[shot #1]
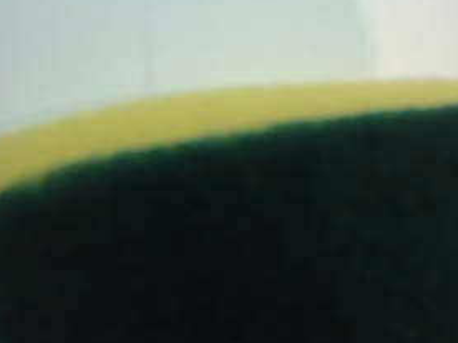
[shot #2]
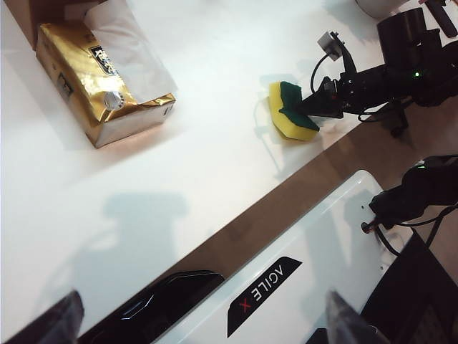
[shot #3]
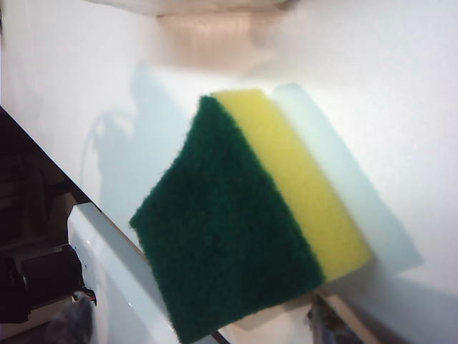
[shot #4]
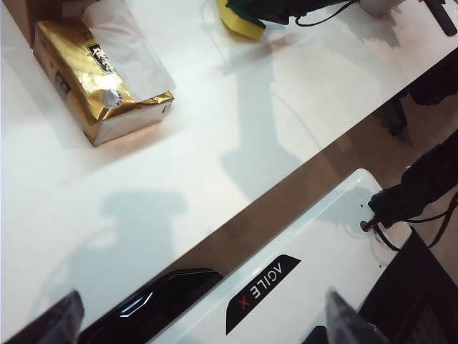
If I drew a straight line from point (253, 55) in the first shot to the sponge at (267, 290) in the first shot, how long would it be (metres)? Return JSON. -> {"estimate_m": 0.036}
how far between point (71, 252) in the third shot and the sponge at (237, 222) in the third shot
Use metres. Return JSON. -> {"estimate_m": 0.393}
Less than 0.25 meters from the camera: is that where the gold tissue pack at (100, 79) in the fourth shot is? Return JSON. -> {"estimate": false}
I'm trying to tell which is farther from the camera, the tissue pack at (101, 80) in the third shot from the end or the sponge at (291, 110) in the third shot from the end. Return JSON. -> {"estimate": "sponge"}
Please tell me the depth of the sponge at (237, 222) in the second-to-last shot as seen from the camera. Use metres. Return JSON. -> {"estimate_m": 0.112}
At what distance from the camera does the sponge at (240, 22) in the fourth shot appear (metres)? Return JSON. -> {"estimate_m": 0.557}
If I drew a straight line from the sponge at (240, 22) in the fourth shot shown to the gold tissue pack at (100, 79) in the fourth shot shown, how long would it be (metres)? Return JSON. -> {"estimate_m": 0.298}
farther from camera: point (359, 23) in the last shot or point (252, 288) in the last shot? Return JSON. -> {"estimate": "point (359, 23) in the last shot"}
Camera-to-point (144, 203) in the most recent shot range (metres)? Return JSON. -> {"estimate_m": 0.391}
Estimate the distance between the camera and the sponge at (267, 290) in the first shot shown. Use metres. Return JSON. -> {"estimate_m": 0.084}
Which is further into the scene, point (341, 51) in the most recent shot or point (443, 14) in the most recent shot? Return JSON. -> {"estimate": "point (443, 14) in the most recent shot"}
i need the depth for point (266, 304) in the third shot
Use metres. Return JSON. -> {"estimate_m": 0.108}
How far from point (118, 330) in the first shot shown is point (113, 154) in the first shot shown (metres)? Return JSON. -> {"estimate_m": 0.019}
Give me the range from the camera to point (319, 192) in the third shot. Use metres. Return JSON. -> {"estimate_m": 0.106}
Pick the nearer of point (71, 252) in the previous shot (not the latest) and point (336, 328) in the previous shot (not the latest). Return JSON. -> {"estimate": "point (336, 328) in the previous shot (not the latest)"}
